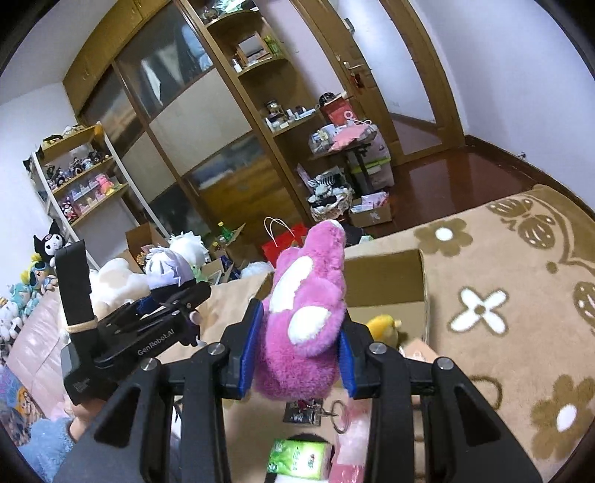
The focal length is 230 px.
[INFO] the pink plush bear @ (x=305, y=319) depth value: 95 mm
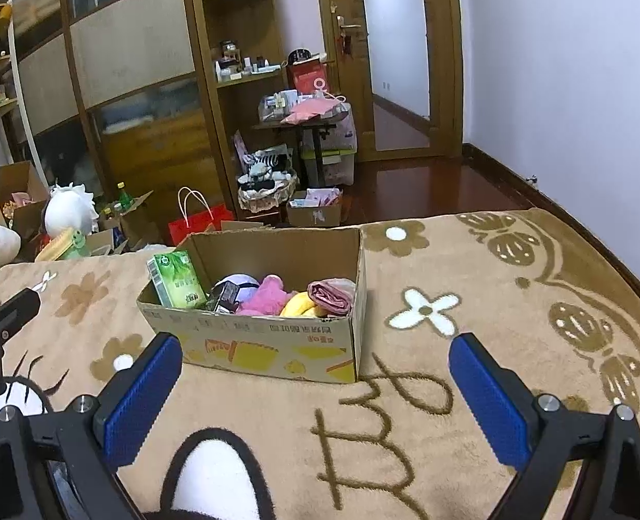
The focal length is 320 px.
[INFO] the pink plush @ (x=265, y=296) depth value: 366 mm
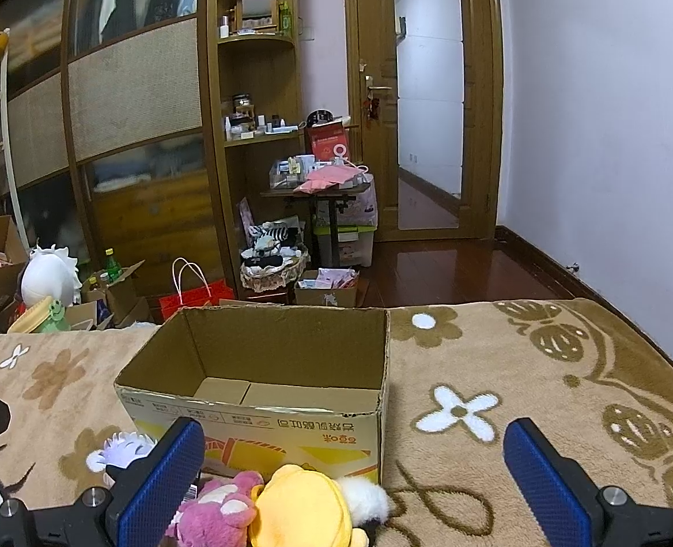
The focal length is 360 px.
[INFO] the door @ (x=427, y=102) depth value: 1853 mm
